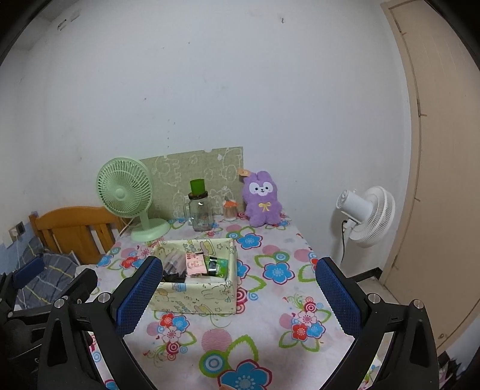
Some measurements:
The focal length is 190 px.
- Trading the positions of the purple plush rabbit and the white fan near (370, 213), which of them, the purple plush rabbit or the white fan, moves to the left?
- The white fan
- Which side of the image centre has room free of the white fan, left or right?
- Left
